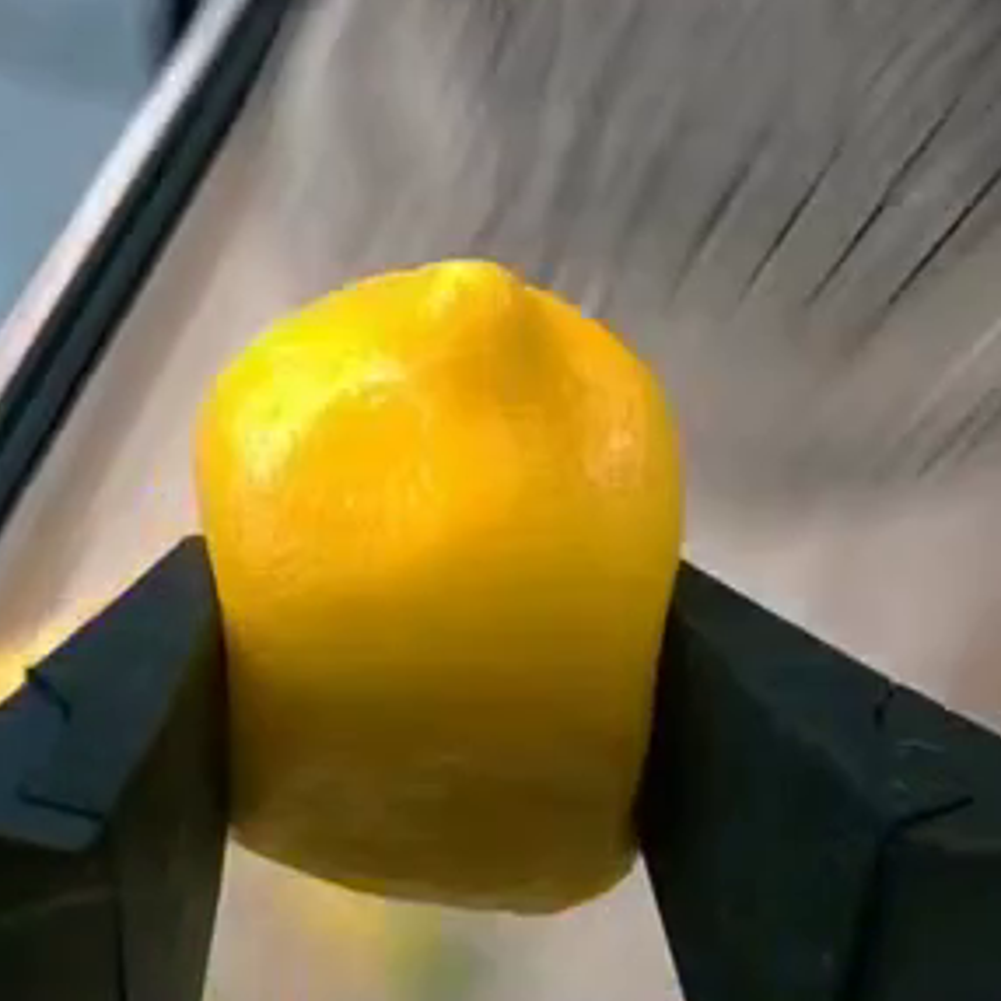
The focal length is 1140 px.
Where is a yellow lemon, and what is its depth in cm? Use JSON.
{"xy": [435, 582], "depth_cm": 8.2}
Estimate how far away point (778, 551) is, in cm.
40.8
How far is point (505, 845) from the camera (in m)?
0.091
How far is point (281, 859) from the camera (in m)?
0.095
